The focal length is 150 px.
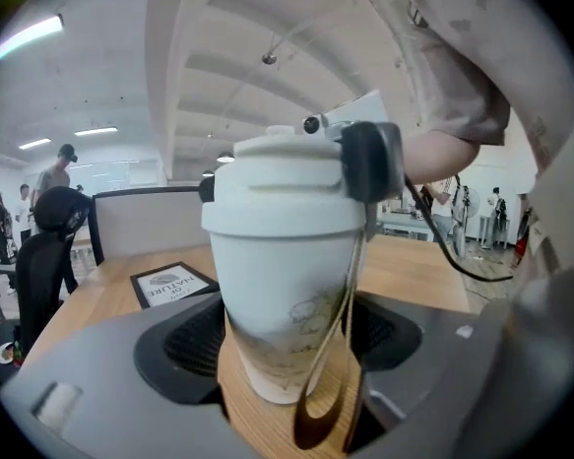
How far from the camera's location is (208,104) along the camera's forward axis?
3.040m

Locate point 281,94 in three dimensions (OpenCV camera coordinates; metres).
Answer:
(-0.155, -3.521, 3.018)

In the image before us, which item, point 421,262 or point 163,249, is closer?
point 421,262

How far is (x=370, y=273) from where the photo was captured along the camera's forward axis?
1.181 feet

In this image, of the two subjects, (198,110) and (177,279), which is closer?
(177,279)

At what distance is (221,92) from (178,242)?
425.6 centimetres

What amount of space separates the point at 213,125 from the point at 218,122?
260mm

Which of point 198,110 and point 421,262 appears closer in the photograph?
point 421,262

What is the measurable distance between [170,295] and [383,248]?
2.305 feet

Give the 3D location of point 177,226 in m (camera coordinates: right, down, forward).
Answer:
(-0.457, -0.011, 0.540)

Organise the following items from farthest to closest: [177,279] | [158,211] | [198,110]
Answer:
[198,110] → [158,211] → [177,279]

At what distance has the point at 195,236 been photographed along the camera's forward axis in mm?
593

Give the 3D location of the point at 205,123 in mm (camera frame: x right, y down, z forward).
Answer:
(-2684, -3448, 3839)

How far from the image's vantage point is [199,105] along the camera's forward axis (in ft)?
9.769

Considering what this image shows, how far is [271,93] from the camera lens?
2957mm

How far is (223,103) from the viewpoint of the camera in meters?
3.147

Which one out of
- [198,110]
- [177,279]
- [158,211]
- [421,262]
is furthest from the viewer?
[198,110]

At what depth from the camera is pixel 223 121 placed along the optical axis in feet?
13.012

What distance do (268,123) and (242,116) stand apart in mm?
979

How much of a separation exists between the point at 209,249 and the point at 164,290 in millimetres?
316

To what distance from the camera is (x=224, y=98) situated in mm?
2974

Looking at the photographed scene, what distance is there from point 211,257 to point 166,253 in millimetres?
202

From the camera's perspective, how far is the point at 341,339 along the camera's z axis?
183 millimetres
